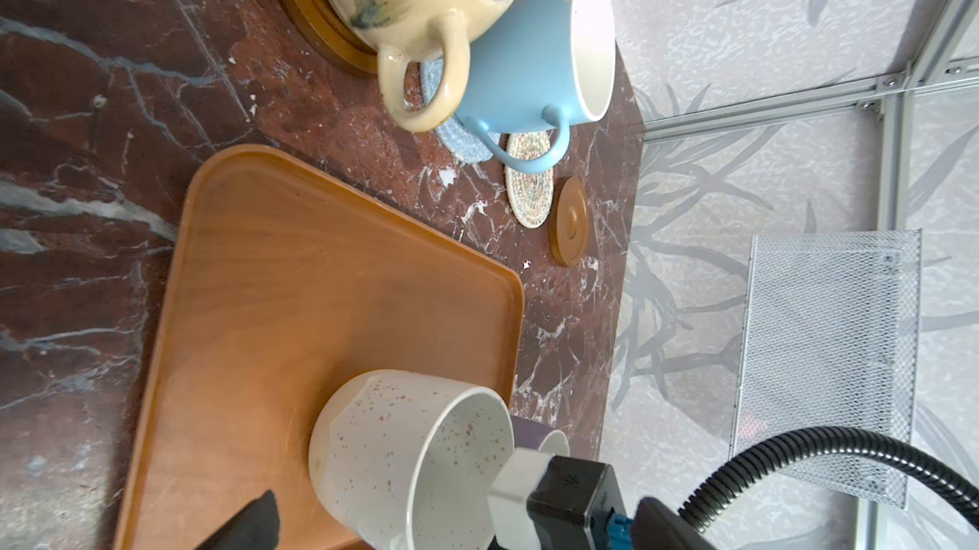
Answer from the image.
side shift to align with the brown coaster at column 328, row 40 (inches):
left by 2.6
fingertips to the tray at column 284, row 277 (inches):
left by 3.6; up by 0.5; forward by 5.0
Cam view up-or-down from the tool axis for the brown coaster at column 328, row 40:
up
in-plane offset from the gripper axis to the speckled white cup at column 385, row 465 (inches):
left by 1.2; down by 1.9
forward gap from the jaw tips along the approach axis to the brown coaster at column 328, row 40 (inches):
7.1
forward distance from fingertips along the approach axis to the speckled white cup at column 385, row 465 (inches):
2.4
